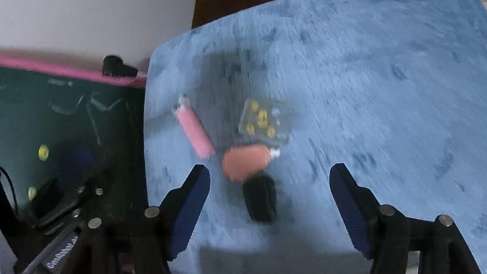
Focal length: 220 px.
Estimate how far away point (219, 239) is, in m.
0.270
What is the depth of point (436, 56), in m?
0.219
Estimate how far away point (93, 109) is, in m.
0.381
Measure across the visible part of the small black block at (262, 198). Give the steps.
Actual size ≈ 3.9 cm
Edge pixels: (244, 201), (276, 196)
Size in pixels = √((276 − 244)² + (201 − 196)²) = 32 px
